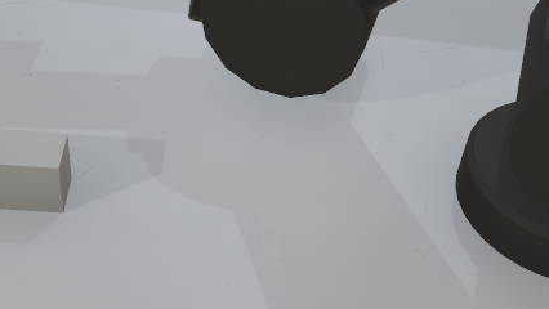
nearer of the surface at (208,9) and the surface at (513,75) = The surface at (208,9)
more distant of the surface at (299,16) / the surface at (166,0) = The surface at (166,0)
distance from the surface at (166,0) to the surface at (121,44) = 6.8 cm
